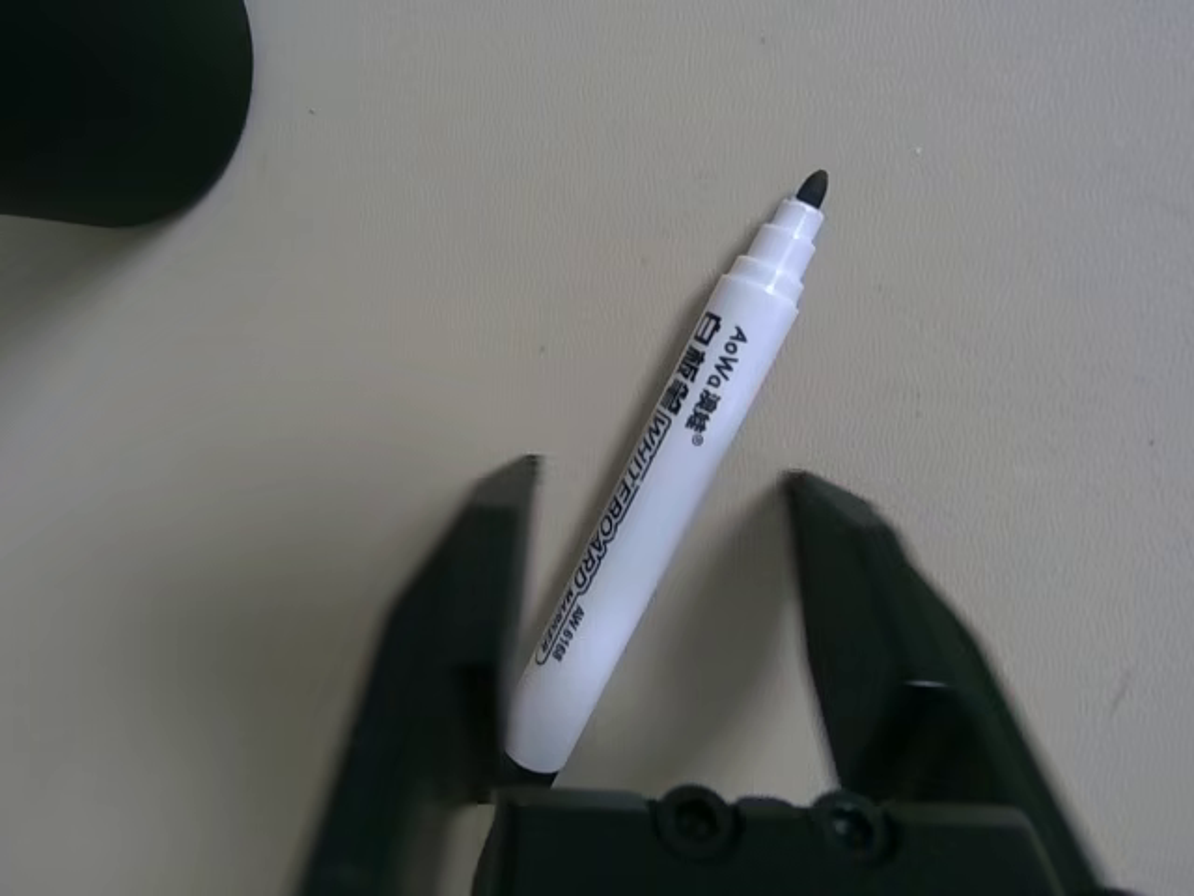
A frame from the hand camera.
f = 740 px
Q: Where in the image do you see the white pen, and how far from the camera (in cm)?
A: [666, 482], 12.6 cm
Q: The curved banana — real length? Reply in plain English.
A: There isn't a curved banana in this view.
